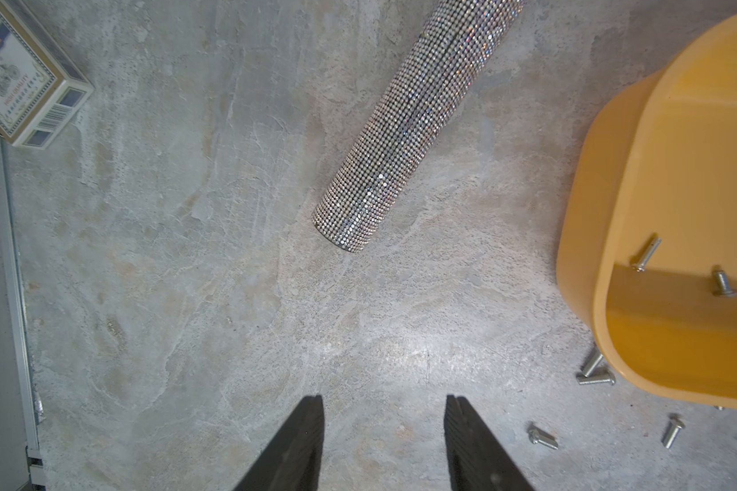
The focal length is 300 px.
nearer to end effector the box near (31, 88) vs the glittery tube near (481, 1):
The glittery tube.
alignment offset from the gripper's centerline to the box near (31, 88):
0.217 m to the left, 0.082 m up.
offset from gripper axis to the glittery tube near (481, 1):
0.046 m to the right, 0.118 m up.
